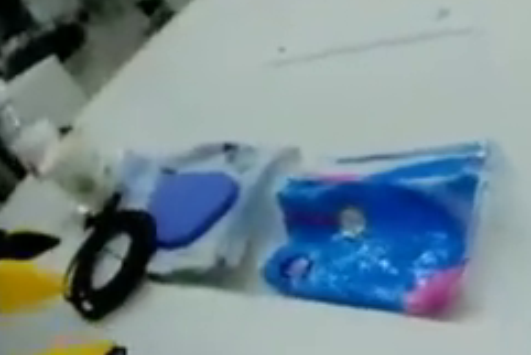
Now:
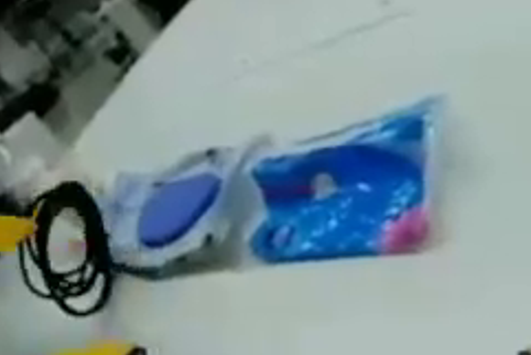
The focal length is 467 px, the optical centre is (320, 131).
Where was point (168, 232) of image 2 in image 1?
[176, 236]
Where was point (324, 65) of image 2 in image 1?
[366, 73]
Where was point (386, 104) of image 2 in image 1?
[429, 136]
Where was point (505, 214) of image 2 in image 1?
out of view
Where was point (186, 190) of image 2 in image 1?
[199, 188]
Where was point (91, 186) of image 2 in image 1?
[99, 166]
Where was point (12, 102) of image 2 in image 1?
[36, 41]
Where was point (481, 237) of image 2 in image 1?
[516, 317]
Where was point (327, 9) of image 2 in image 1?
[374, 8]
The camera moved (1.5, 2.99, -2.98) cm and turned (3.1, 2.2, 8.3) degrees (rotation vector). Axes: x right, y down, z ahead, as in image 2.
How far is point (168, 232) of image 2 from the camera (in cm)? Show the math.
Match in image 1: (176, 236)
Lens distortion: too large to triangulate
Depth ~ 36.1 cm
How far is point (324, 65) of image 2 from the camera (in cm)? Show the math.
Match in image 1: (366, 73)
Lens distortion: small
Without the rotation = (366, 73) rotated by (-3.1, -2.2, -8.3) degrees = (341, 94)
Shift in y = 94 - 65 = 29 px
Pixels from centre = 94 - 131 = -37 px
Depth = (focal length * move down - pixels from centre * move ahead) / shift = (467 * 2.99 - (-37) * (-2.98)) / 29 = (1396.33 - 110.26) / 29 = 1286.07 / 29 = 44.3 cm
